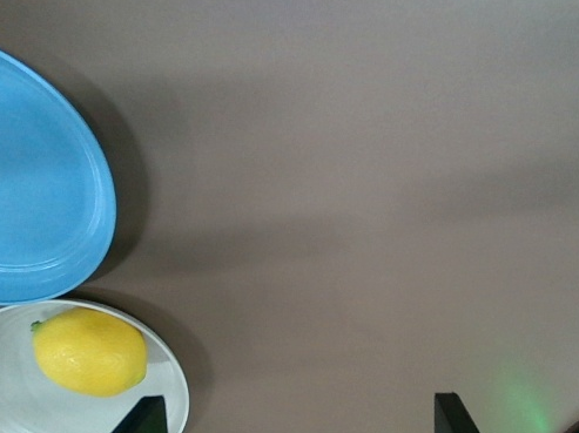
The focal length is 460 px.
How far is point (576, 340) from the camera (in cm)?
42.4
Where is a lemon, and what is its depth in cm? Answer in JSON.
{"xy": [88, 351], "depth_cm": 33.9}
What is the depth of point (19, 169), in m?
0.319
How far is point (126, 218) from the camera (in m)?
0.346
